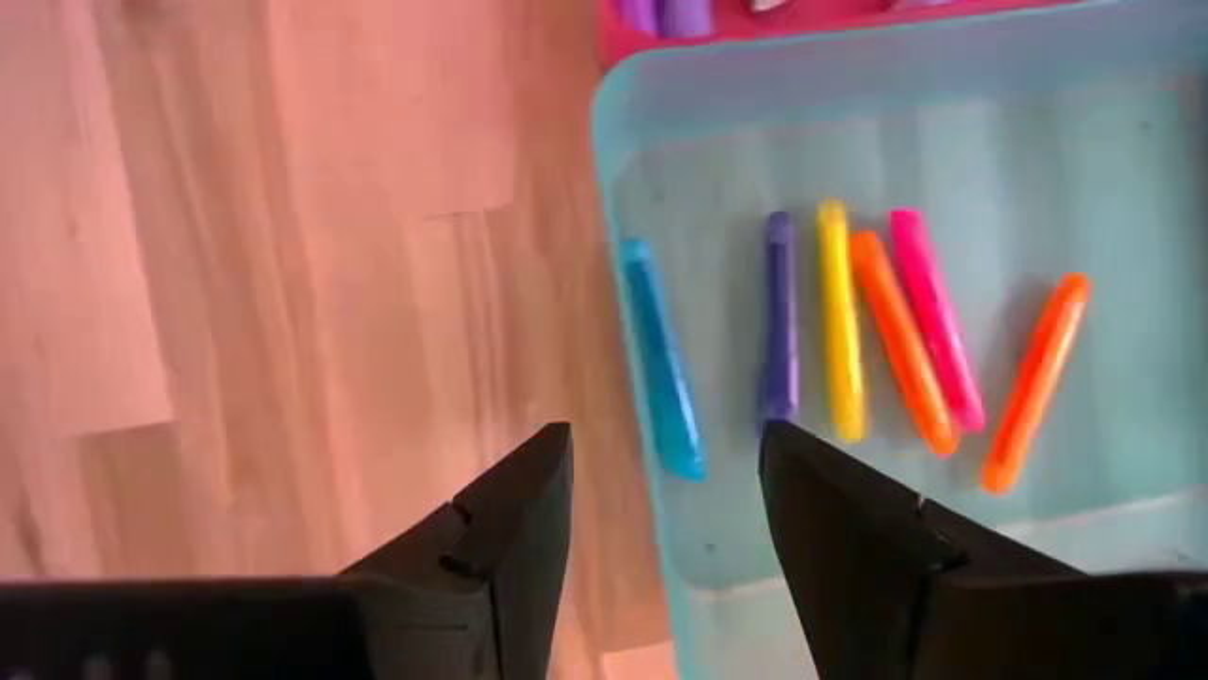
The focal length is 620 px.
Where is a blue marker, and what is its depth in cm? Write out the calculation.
Pixel: (672, 416)
Edge pixels: (630, 241), (686, 476)
Size in the image = √((686 - 630)² + (476 - 241)²) = 242 px
True size ≈ 8.6 cm
Depth = focal length × true size / size in the image = 620 × 8.6 / 242 = 22.0 cm
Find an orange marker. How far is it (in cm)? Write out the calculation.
Pixel: (1050, 348)
Edge pixels: (994, 491), (1078, 275)
Size in the image = √((1078 - 994)² + (491 - 275)²) = 232 px
True size ≈ 8.7 cm
Depth = focal length × true size / size in the image = 620 × 8.7 / 232 = 23.2 cm
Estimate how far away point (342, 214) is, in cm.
21.0
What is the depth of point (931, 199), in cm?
23.0
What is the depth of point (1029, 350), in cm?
23.2
